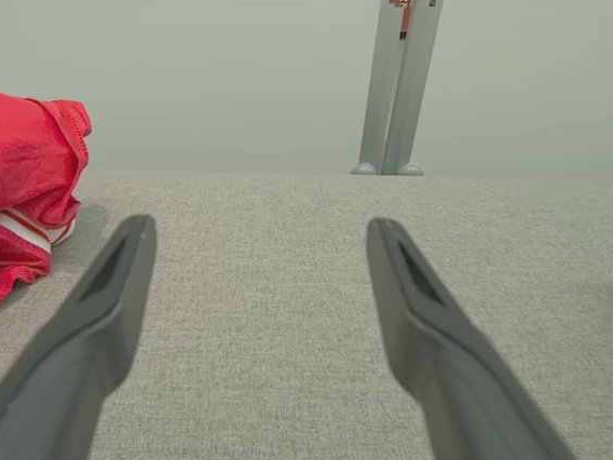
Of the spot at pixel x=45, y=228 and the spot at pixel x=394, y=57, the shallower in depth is the spot at pixel x=45, y=228.
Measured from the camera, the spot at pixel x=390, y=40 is 70 cm away.
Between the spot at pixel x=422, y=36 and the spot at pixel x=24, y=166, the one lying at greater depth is the spot at pixel x=422, y=36.
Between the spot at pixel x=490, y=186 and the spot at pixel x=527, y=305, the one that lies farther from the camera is the spot at pixel x=490, y=186.
